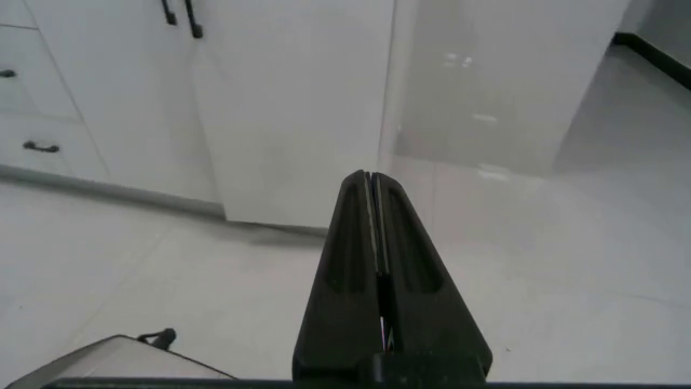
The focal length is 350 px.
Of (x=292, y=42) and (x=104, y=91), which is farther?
(x=104, y=91)

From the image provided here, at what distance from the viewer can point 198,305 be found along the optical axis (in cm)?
84.2

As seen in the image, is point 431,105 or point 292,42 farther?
point 431,105

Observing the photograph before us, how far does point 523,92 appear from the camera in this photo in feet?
3.909

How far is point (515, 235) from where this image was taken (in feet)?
3.551

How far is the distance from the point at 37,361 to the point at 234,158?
0.595 m

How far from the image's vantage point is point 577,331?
843 mm

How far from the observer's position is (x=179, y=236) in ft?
3.288

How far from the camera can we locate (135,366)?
49.5cm

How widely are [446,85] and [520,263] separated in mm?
637

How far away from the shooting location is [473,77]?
1.198 metres

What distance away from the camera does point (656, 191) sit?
1.272m

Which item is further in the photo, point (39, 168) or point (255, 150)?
point (39, 168)

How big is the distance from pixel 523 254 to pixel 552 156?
48.3 cm

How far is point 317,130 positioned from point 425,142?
2.382ft

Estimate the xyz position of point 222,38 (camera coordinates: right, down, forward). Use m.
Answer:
(-0.239, -0.305, 0.685)

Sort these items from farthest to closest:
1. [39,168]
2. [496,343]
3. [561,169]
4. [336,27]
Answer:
[561,169] → [39,168] → [496,343] → [336,27]

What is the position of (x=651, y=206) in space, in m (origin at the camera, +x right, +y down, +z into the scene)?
(1.054, 0.041, 1.208)

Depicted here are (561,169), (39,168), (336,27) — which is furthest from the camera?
(561,169)

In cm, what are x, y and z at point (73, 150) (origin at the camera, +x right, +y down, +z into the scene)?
(-75.7, -12.3, 97.4)

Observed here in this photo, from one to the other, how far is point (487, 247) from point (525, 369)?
354mm

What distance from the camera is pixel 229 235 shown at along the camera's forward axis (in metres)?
1.008

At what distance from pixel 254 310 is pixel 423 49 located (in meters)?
0.959
